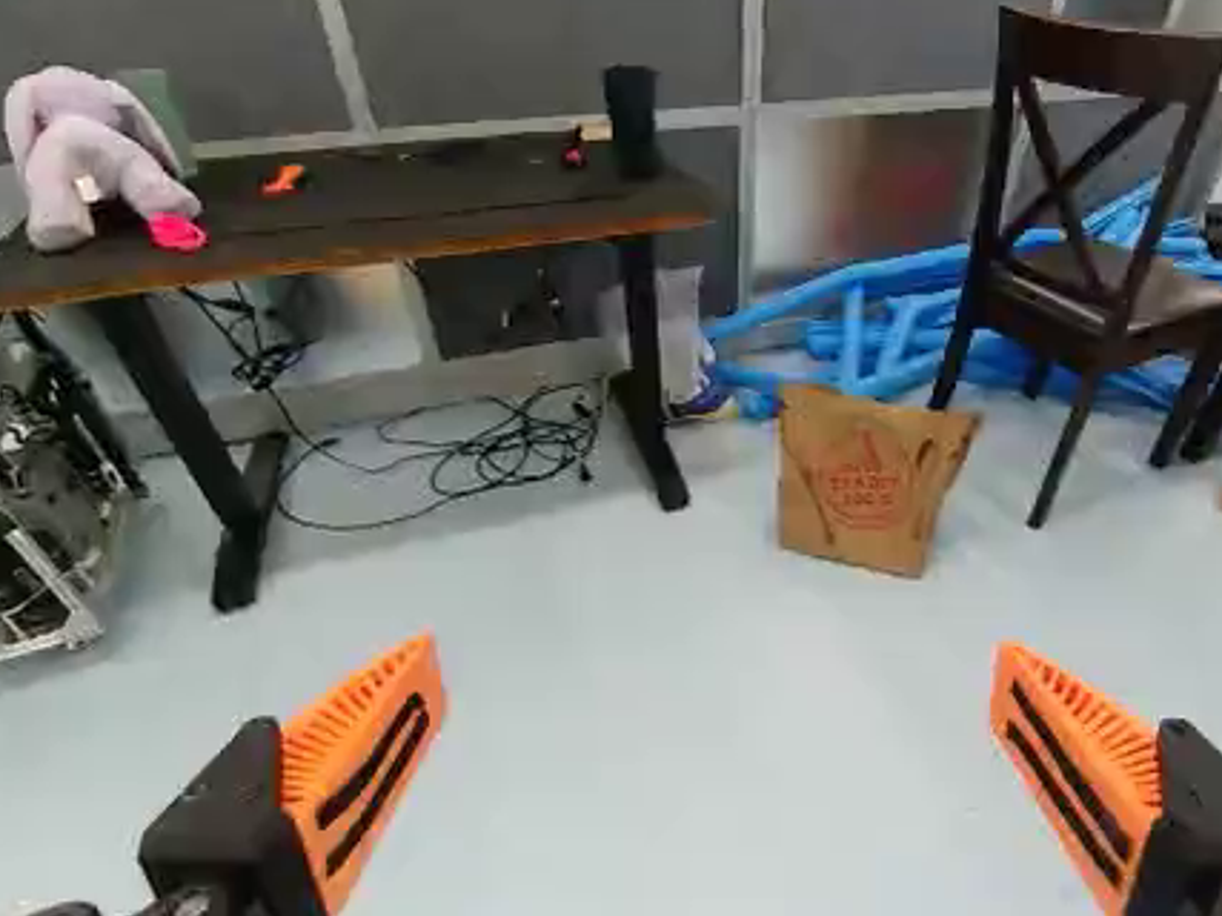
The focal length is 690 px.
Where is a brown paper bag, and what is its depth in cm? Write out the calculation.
Location: (874, 479)
Endpoints: (780, 467), (946, 495)
Size in the image = sqrt((946 - 780)^2 + (495 - 467)^2) = 168 px
True size: about 31.7 cm
Distance from the camera = focal length * true size / size in the image = 690 * 31.7 / 168 = 130.2 cm
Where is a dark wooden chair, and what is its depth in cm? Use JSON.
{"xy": [1094, 287], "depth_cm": 120.1}
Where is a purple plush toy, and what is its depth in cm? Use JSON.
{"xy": [84, 158], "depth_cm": 94.5}
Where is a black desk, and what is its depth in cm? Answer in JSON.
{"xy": [424, 218], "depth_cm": 105.7}
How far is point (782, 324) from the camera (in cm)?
200.9
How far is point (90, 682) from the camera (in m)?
1.149
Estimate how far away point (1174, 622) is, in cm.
128.7
